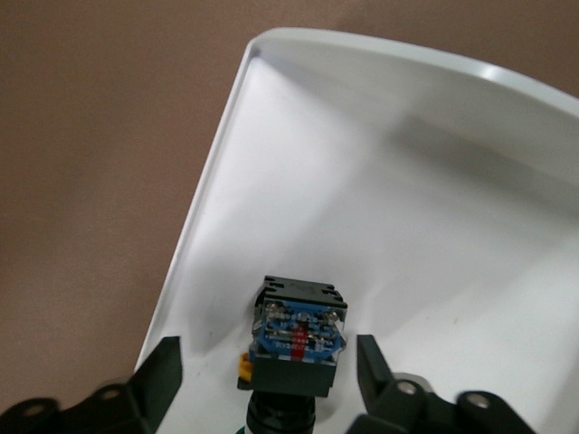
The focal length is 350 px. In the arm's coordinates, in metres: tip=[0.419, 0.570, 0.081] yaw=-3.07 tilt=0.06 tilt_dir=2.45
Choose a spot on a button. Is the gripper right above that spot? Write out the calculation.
Button: pixel (297, 339)
Where the gripper would land: (268, 345)
Gap right in the picture ≈ 0.012 m
Gap up in the picture ≈ 0.017 m
Picture right, in the arm's axes = (cos(yaw), sin(yaw)) = (cos(-3.07), sin(-3.07)) = (-0.997, -0.072)
Picture up, in the arm's axes = (-sin(yaw), cos(yaw)) = (0.072, -0.997)
Move = gap right * picture right + gap up * picture up = 0.012 * (-0.997, -0.072) + 0.017 * (0.072, -0.997) = (-0.011, -0.018) m
New position = tip + move = (0.419, 0.570) + (-0.011, -0.018) = (0.408, 0.552) m
Length of the move = sqrt((-0.011)^2 + (-0.018)^2) = 0.021 m
Lined up (within 0.02 m)? 0.021 >= 0.02, so no
